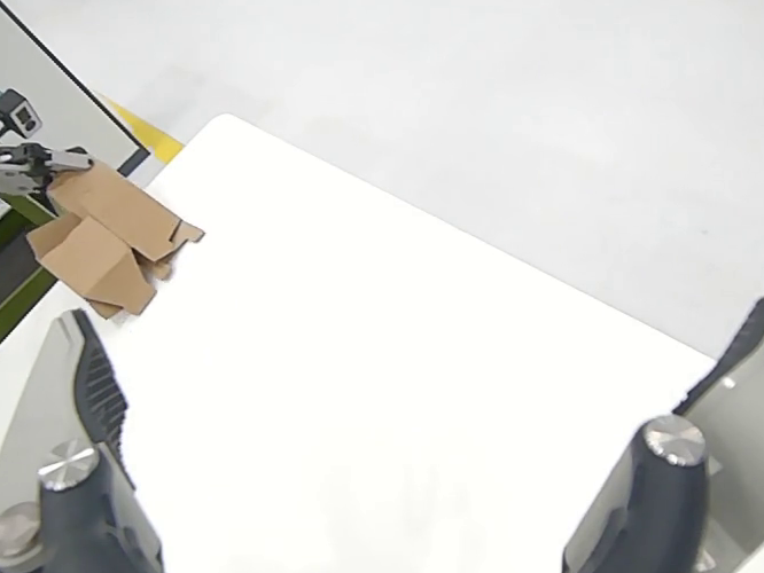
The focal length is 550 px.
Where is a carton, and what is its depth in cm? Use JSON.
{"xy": [114, 234], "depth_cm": 65.3}
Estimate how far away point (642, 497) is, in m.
0.070
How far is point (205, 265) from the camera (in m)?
0.635
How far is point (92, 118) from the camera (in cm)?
174.2
